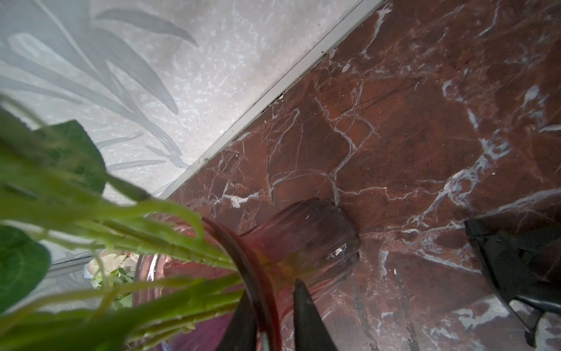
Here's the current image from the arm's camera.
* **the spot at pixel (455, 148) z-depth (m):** 0.209
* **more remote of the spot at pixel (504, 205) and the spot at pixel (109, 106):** spot at pixel (109, 106)
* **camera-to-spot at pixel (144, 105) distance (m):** 0.293
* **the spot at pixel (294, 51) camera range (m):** 0.307
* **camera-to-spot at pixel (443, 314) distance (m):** 0.208
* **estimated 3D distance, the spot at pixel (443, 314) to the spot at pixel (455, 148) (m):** 0.164
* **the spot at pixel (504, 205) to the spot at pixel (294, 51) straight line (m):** 0.304
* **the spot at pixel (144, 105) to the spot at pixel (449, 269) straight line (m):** 0.430
